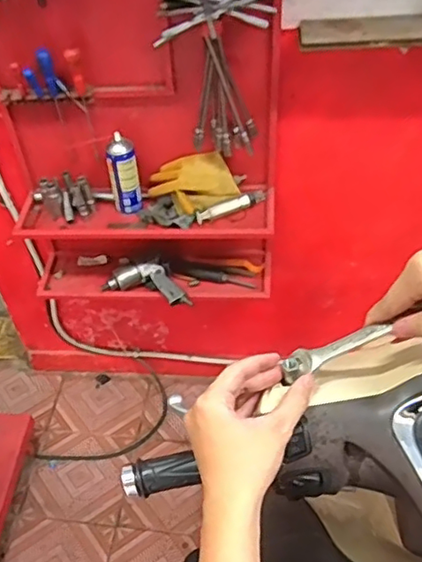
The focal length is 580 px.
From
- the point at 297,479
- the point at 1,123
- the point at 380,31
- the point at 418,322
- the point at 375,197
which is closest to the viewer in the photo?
the point at 418,322

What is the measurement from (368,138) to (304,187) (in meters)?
0.18

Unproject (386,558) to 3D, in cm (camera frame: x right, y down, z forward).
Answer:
(23.5, 37.2, 73.6)

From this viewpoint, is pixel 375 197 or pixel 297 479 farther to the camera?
pixel 375 197

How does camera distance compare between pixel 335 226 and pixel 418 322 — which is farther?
pixel 335 226

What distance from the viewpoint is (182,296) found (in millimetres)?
1410

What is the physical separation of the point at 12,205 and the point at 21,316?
0.43m

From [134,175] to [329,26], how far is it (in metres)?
0.47

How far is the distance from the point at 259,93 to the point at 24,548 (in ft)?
4.22

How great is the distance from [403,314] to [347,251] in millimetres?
1160

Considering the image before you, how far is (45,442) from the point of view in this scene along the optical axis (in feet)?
5.65

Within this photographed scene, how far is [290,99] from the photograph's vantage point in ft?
4.40

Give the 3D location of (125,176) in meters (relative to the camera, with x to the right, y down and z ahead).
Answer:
(-0.188, -0.216, 1.323)

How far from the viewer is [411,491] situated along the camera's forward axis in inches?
17.79

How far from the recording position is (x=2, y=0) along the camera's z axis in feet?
3.73

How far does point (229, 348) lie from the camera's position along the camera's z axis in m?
1.81

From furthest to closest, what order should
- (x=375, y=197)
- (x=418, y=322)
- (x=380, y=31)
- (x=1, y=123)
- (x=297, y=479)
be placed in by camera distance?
(x=375, y=197) → (x=1, y=123) → (x=380, y=31) → (x=297, y=479) → (x=418, y=322)

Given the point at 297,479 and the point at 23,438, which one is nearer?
the point at 297,479

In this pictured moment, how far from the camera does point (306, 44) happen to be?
1.10 meters

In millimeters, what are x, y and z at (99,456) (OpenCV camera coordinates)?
(-342, 540, 1705)

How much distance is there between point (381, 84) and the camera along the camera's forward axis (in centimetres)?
132.0

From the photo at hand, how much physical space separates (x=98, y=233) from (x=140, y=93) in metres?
0.30

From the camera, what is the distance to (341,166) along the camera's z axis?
1462 millimetres
